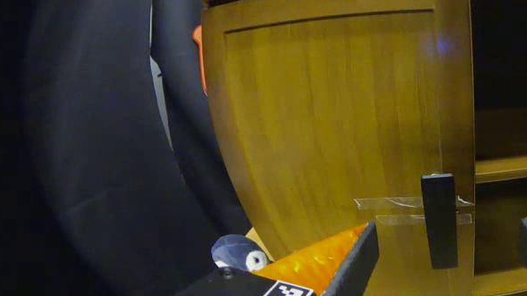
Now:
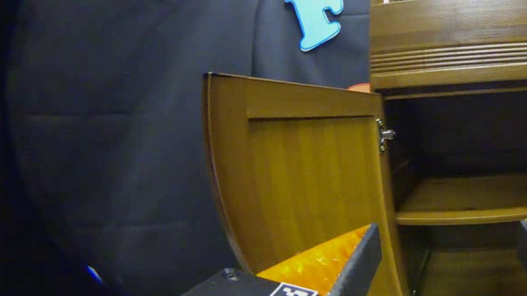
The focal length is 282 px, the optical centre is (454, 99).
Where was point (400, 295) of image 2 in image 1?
hidden
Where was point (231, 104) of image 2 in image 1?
moved
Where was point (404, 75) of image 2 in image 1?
out of view
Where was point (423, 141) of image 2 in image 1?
hidden
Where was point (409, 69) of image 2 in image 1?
out of view
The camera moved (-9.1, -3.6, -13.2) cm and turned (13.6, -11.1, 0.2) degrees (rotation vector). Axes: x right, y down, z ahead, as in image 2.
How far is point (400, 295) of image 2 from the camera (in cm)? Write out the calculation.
Match in image 1: hidden, so can't triangulate
Depth ≈ 34.4 cm
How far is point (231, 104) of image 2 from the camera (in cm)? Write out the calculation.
Match in image 1: it moved, so can't triangulate
Depth ≈ 13.4 cm
